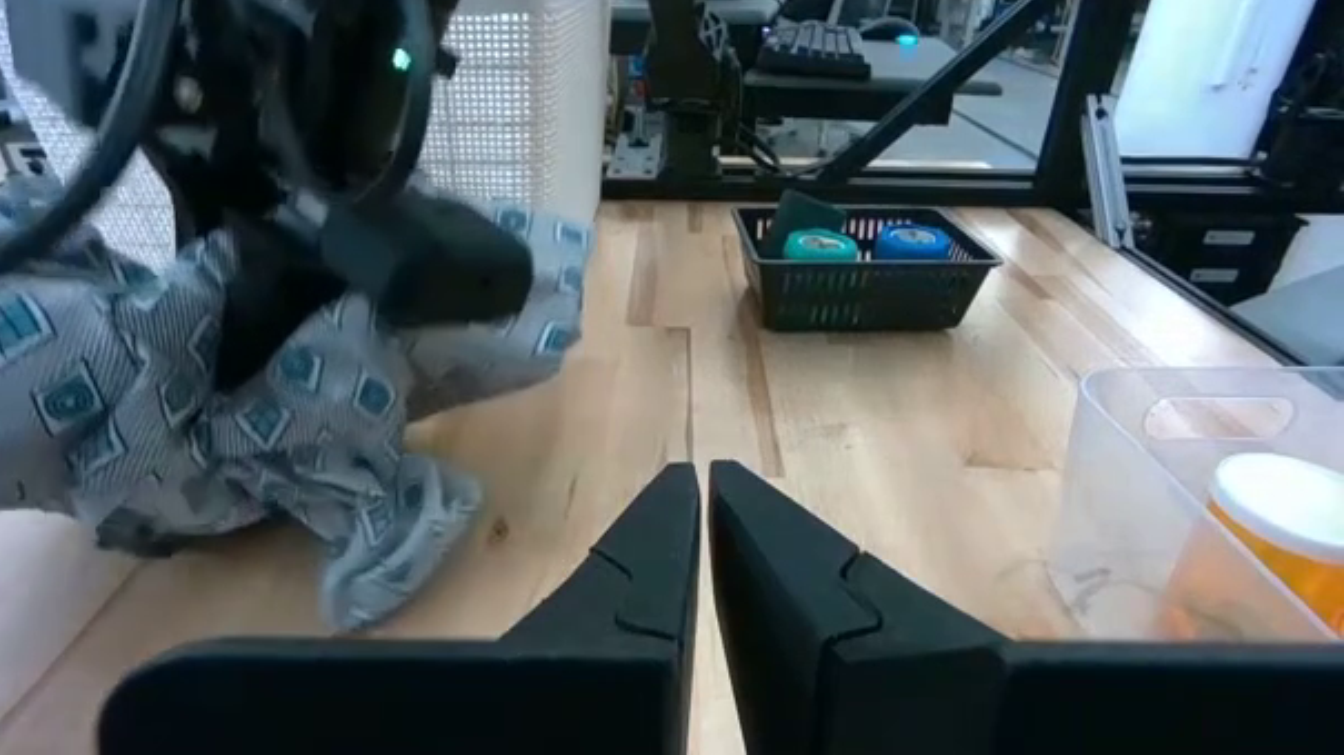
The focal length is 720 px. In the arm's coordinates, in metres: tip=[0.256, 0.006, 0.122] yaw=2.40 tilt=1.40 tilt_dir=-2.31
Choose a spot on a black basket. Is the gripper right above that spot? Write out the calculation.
Black basket: pixel (860, 267)
Where the gripper would land: below the picture
Gap right in the picture ≈ 0.129 m
Gap up in the picture ≈ 0.346 m
Picture right, in the arm's axes = (cos(yaw), sin(yaw)) = (cos(2.40), sin(2.40)) = (-0.737, 0.675)
Picture up, in the arm's axes = (-sin(yaw), cos(yaw)) = (-0.675, -0.737)
Move = gap right × picture right + gap up × picture up = 0.129 × (-0.737, 0.675) + 0.346 × (-0.675, -0.737) = (-0.329, -0.168) m
New position = tip + move = (0.256, 0.006) + (-0.329, -0.168) = (-0.073, -0.162) m
Distance to move = √((-0.329)² + (-0.168)²) = 0.369 m
Lined up (within 0.02 m)? 0.369 ≥ 0.02, so no
